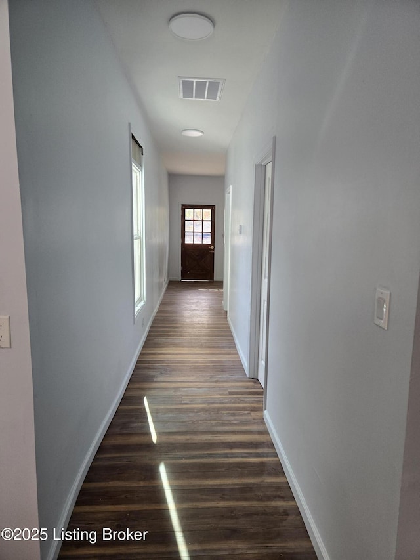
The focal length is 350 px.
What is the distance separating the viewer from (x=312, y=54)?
5.42 feet

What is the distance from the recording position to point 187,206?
9031 millimetres

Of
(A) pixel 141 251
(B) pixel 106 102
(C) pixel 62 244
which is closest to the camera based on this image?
(C) pixel 62 244

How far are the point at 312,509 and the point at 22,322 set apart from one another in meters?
1.51

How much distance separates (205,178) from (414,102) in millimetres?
8350

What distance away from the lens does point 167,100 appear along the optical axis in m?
3.64

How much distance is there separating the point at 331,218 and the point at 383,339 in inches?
23.0

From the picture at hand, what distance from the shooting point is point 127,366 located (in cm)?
323

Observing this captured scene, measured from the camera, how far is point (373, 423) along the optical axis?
109cm

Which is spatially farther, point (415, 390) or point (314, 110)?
point (314, 110)

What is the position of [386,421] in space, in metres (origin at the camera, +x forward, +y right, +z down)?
(1.02, 0.51, 0.41)

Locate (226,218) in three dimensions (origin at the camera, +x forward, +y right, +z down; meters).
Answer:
(6.17, 0.28, -1.07)

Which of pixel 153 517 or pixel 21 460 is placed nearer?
pixel 21 460

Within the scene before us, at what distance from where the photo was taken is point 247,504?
6.02 ft

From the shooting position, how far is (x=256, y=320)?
130 inches

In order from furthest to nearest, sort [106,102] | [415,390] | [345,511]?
[106,102] > [345,511] > [415,390]

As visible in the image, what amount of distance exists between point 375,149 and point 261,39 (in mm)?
1827

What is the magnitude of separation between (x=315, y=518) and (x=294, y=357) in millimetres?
736

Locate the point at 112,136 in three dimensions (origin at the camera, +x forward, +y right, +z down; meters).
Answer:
(2.54, -0.71, -1.04)

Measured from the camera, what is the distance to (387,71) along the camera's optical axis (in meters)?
1.01

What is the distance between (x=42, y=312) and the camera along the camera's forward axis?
1365mm

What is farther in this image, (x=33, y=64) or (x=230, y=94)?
(x=230, y=94)

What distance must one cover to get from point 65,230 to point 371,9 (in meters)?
1.42
